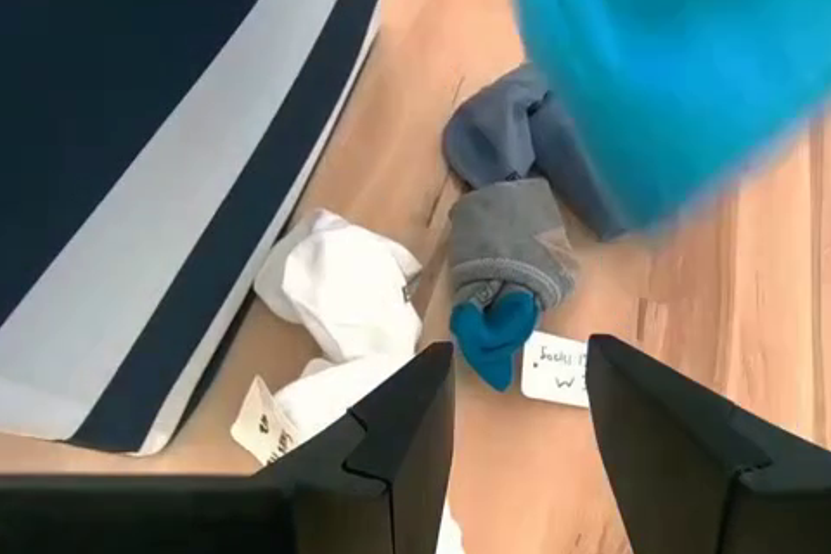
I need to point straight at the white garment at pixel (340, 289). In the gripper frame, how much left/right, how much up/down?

7.5 centimeters left, 5.1 centimeters down

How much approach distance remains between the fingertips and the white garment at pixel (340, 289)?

16.4 centimeters

